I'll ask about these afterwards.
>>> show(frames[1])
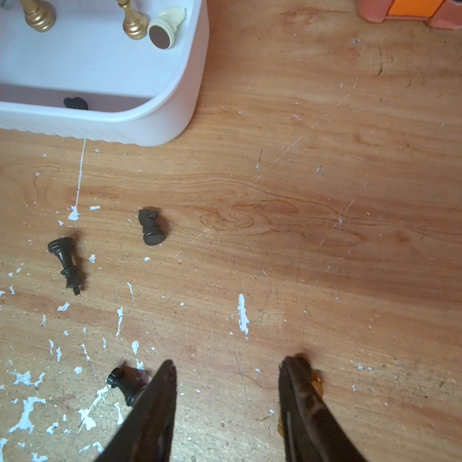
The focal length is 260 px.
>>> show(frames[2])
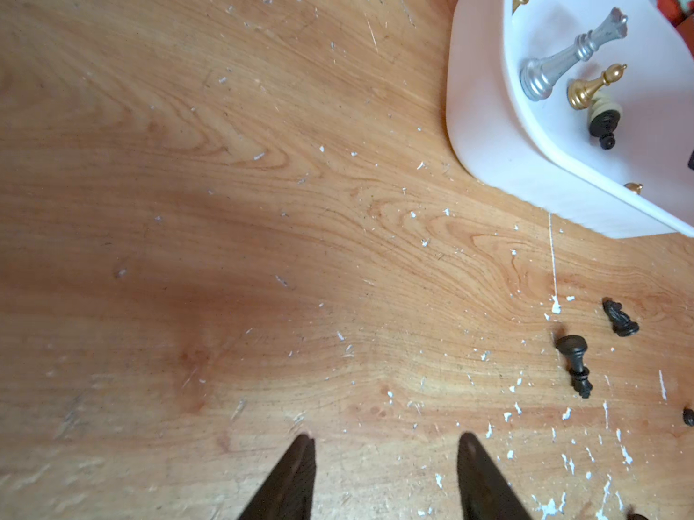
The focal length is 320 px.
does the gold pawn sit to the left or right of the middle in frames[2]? right
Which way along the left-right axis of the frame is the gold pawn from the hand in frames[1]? left
